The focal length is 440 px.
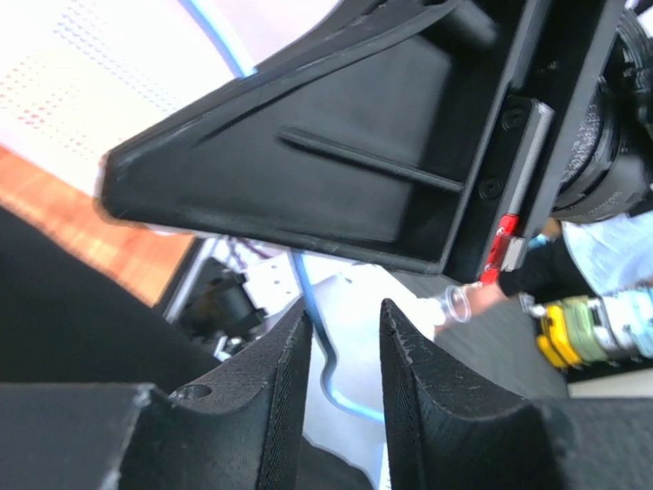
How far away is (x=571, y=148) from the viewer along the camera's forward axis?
115mm

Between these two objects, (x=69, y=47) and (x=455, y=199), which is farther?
(x=69, y=47)

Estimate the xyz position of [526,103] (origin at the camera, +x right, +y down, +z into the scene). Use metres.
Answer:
(0.050, -0.035, 0.108)

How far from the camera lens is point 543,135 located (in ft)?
0.367

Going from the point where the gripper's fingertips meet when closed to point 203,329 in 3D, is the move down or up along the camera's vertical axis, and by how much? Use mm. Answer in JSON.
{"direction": "down", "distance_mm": 95}

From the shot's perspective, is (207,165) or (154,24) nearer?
(207,165)

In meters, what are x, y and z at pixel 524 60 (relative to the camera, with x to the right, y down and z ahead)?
(0.052, -0.048, 0.113)

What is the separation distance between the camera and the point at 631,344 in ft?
10.976

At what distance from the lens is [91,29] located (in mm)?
637

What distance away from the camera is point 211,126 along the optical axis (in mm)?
87

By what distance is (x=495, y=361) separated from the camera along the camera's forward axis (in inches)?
121.52

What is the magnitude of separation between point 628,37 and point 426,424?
0.156 m

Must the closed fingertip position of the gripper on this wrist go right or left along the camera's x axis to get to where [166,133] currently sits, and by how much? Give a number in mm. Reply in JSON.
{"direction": "left", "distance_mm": 37}

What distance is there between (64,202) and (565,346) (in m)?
3.962

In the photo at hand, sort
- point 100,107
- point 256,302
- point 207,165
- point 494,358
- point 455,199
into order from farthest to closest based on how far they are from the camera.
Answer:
1. point 494,358
2. point 100,107
3. point 256,302
4. point 455,199
5. point 207,165

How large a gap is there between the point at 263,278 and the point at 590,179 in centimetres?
41.9

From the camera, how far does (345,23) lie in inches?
4.42

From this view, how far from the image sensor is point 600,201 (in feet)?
0.554

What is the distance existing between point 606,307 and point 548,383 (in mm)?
797

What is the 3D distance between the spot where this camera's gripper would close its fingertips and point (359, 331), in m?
0.754

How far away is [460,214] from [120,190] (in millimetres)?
80

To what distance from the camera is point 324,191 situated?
107mm

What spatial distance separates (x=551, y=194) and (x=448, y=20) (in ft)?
0.175

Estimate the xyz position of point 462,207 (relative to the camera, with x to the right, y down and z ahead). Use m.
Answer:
(0.036, -0.010, 0.115)

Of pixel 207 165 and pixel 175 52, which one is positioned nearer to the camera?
pixel 207 165

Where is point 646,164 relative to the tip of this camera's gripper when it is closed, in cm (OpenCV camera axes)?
(12.3, -5.3, 2.3)

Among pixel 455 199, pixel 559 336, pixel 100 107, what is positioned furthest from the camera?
pixel 559 336
